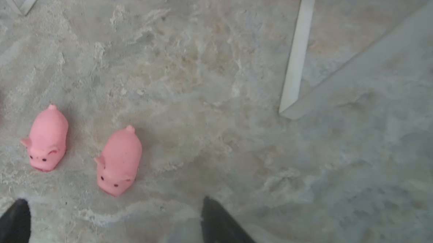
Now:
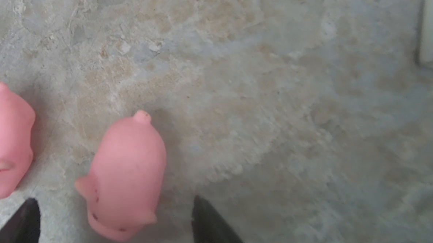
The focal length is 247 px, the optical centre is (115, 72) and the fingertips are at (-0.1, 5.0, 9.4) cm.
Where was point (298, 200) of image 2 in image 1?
[211, 182]
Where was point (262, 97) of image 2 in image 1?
[197, 126]
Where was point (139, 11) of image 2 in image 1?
[133, 71]
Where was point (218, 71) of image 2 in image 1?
[175, 109]
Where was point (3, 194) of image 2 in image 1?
[49, 168]
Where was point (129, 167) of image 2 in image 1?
[122, 153]
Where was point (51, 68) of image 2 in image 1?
[78, 100]
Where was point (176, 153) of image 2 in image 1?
[148, 153]
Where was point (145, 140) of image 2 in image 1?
[131, 140]
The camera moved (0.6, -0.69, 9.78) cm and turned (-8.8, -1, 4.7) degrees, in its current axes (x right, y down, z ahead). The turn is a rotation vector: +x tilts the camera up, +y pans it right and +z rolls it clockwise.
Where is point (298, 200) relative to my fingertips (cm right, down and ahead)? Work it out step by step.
Match in image 1: (211, 182)
Lens distortion: small
Corrected for the turn = (211, 182) rotated by (8.8, 1, -4.7) degrees = (218, 132)
Parallax in x = 218 - 298 = -80 px
Pixels from centre = 218 - 115 = 103 px
Depth = (focal length · move right - pixels from centre · move ahead) / parallax = (247 · 0.6 - 103 · 9.78) / (-80) = (148.2 - 1007.34) / (-80) = -859.14 / (-80) = 10.7 cm
Right of the camera ≈ 7.9 cm
Down from the camera ≈ 5.3 cm
From the fingertips = (right, down, depth) - fingertips = (7.9, 5.3, 10.7) - (-0.1, 5.0, 9.4) = (8.0, 0.3, 1.3) cm
If I closed now, would that point be between the fingertips? no
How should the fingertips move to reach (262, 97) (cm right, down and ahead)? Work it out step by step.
Match in image 1: (197, 126)
Lens distortion: small
Corrected for the turn = (197, 126) rotated by (8.8, 1, -4.7) degrees = (203, 81)
Parallax in x = 203 - 262 = -59 px
Pixels from centre = 203 - 115 = 88 px
Depth = (focal length · move right - pixels from centre · move ahead) / parallax = (247 · 0.6 - 88 · 9.78) / (-59) = (148.2 - 860.64) / (-59) = -712.44 / (-59) = 12.1 cm
Right of the camera = (x - centre x) · depth / focal length = (262 - 115) · 12.1 / 247 = 7.2 cm
Down from the camera = (y - centre y) · depth / focal length = (97 - 72) · 12.1 / 247 = 1.2 cm
From the fingertips = (right, down, depth) - fingertips = (7.2, 1.2, 12.1) - (-0.1, 5.0, 9.4) = (7.3, -3.8, 2.7) cm
If I closed now, would that point be between the fingertips? no
